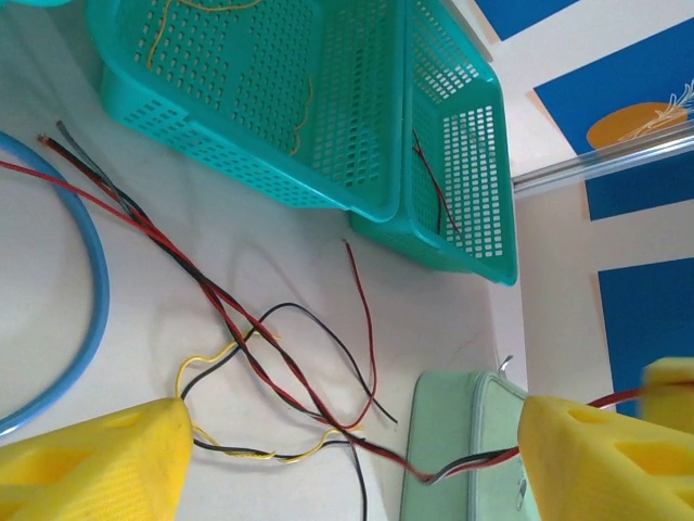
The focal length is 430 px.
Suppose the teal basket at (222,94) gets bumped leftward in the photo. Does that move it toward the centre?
no
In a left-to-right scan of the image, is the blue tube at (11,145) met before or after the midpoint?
before
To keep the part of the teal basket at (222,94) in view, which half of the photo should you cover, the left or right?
right
